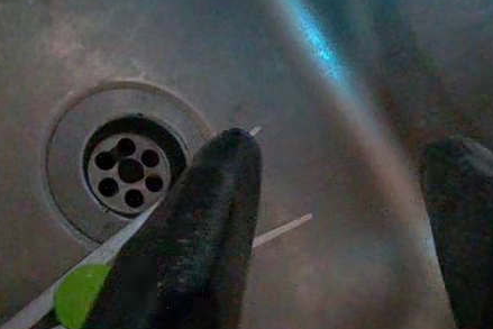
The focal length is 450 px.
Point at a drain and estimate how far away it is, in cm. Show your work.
Location: (119, 146)
Endpoints: (60, 209), (172, 97)
Apparent span = sqrt((172 - 60)^2 + (209 - 97)^2) = 158 px
Real span ≈ 7.3 cm
Depth = focal length * real span / apparent span = 450 * 7.3 / 158 = 20.8 cm
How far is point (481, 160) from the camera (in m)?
0.082
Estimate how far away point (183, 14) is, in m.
0.251
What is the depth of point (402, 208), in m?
0.289
